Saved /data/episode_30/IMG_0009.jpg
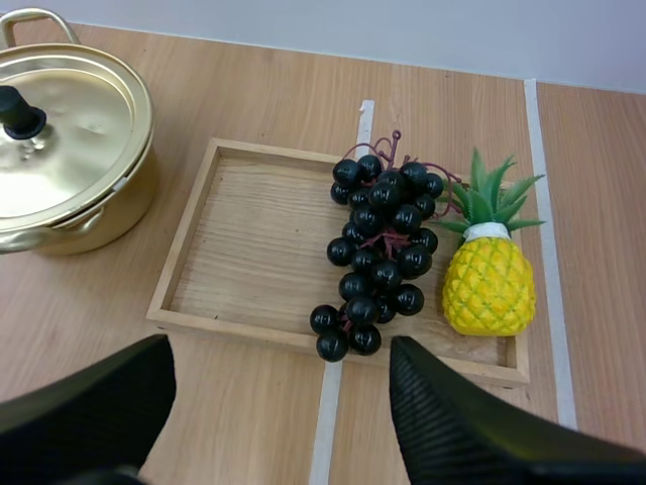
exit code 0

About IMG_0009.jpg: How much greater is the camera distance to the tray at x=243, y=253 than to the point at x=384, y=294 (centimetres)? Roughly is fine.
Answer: 5
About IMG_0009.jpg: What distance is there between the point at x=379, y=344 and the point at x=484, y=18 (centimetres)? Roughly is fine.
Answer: 31
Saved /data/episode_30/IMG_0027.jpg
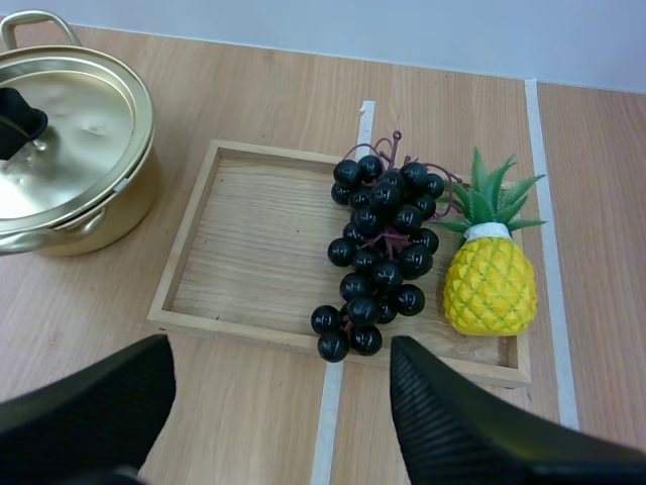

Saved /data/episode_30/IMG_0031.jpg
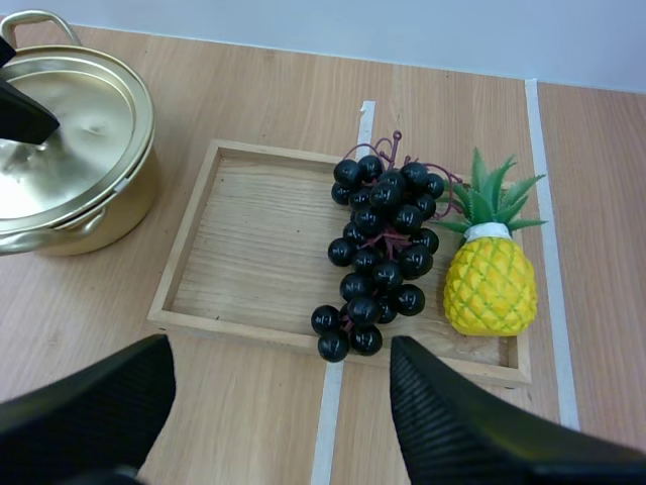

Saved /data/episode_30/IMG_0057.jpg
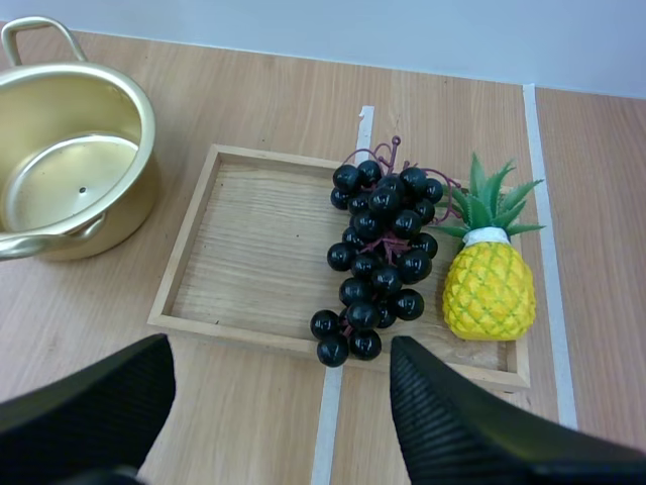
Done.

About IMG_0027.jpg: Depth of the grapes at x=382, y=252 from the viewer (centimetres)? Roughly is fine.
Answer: 28
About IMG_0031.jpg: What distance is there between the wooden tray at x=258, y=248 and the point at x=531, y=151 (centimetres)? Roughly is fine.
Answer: 27
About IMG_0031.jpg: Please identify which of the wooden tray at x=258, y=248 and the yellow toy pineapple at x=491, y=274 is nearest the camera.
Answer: yellow toy pineapple
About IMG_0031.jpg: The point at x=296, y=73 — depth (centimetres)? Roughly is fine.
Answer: 40
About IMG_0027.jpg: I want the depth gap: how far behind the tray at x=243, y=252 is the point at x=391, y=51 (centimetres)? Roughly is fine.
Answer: 10
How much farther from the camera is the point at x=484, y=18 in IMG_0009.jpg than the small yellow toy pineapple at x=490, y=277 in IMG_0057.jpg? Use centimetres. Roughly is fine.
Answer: 11
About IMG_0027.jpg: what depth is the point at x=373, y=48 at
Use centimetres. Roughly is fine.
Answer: 40
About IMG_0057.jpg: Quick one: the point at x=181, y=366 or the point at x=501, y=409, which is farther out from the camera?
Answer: point at x=181, y=366
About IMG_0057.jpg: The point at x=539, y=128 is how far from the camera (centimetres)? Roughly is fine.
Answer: 38
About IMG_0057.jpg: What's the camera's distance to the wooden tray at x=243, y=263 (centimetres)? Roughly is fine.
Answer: 31
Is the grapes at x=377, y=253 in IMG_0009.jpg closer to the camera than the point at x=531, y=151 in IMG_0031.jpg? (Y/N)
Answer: Y
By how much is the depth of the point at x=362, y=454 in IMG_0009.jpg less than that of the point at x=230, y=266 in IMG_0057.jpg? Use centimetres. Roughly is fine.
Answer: 5
